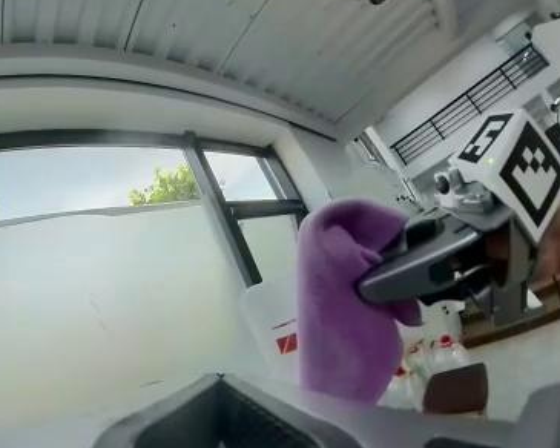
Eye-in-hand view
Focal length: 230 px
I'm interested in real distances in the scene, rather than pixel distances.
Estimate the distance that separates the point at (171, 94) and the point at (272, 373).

164.6 centimetres

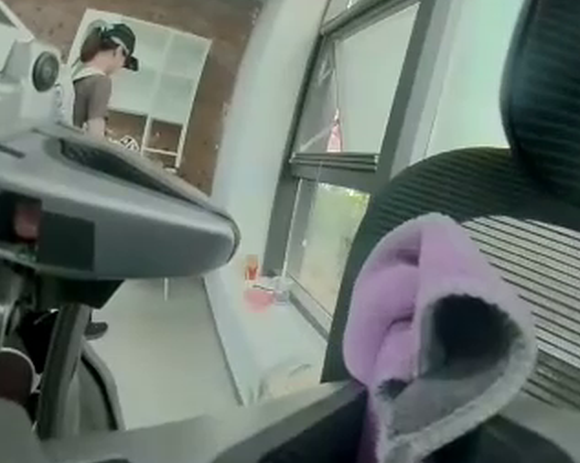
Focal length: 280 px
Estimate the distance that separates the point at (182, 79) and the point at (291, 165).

133.9 centimetres

